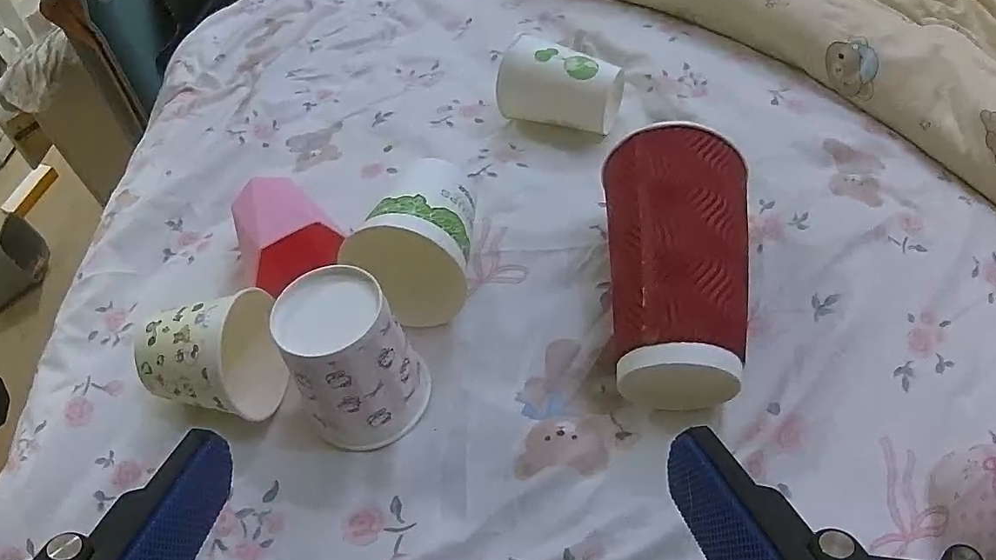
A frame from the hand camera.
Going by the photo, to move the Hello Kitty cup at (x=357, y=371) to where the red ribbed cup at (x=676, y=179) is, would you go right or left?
right
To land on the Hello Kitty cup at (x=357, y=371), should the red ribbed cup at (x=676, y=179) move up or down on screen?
down
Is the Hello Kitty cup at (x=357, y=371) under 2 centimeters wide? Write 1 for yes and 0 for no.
0
